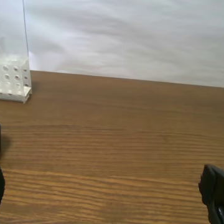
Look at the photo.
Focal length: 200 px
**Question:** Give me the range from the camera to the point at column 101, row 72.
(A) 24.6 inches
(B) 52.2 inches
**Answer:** A

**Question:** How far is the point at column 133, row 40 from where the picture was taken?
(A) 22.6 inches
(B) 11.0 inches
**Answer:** A

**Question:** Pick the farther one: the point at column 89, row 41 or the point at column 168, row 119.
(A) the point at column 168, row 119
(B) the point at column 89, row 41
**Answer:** B

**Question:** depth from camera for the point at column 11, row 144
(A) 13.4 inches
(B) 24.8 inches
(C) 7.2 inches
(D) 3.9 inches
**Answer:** A

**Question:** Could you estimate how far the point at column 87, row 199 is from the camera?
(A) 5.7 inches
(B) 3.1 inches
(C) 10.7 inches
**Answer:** C

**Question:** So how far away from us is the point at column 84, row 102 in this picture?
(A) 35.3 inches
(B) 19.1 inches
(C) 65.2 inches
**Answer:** B

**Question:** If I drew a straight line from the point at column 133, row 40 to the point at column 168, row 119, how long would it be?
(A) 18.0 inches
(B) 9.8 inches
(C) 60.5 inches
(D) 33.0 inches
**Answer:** B

